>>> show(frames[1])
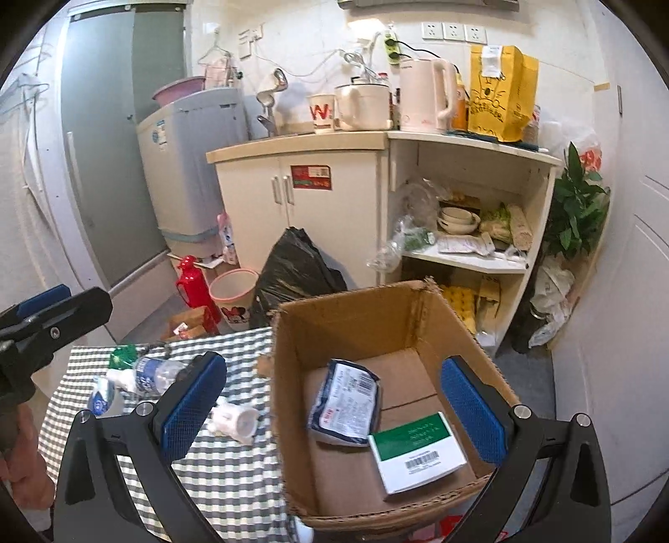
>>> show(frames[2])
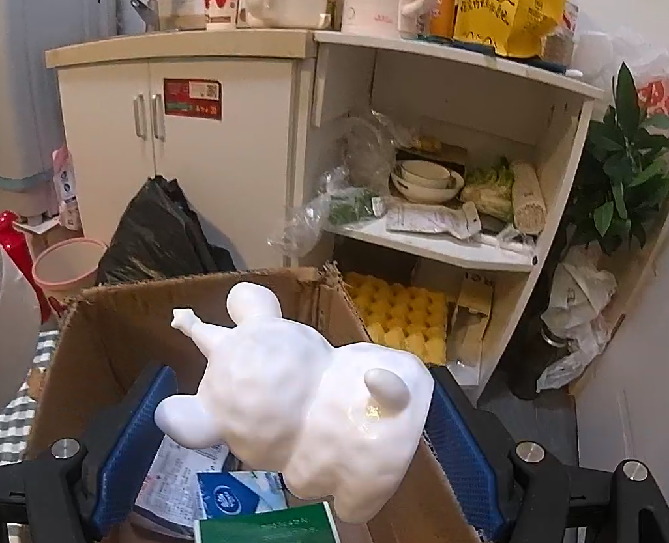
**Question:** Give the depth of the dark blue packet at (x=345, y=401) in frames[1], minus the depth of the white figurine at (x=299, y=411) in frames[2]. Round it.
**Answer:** 9 inches.

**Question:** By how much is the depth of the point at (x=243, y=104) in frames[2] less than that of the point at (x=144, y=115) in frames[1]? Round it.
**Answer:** 10 inches.

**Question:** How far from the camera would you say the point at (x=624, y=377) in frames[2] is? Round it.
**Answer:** 29 inches.

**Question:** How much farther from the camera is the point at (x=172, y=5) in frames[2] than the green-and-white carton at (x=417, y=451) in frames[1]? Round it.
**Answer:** 30 inches.

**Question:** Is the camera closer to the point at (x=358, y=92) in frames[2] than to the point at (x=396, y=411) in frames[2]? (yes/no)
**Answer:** No.

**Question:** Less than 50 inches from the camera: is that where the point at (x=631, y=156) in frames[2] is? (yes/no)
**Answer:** Yes.

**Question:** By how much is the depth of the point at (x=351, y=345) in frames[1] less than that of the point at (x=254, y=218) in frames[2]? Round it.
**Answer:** 16 inches.

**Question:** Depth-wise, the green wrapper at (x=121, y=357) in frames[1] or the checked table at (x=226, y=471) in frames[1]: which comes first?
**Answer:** The checked table.

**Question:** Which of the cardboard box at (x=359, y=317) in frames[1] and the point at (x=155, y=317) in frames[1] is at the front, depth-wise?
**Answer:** The cardboard box at (x=359, y=317) in frames[1].

